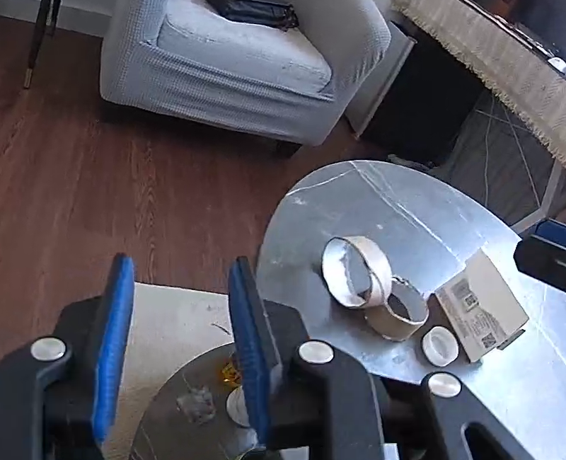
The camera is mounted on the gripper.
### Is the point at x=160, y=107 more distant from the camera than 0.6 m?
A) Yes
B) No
A

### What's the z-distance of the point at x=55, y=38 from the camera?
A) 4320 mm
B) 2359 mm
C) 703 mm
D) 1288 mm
D

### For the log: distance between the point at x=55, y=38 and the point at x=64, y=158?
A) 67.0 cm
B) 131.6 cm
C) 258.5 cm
A

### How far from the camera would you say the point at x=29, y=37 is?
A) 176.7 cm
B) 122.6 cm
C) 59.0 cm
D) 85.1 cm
B

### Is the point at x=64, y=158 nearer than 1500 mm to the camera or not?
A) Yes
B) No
A

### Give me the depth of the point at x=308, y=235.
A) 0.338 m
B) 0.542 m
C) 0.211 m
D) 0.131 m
A

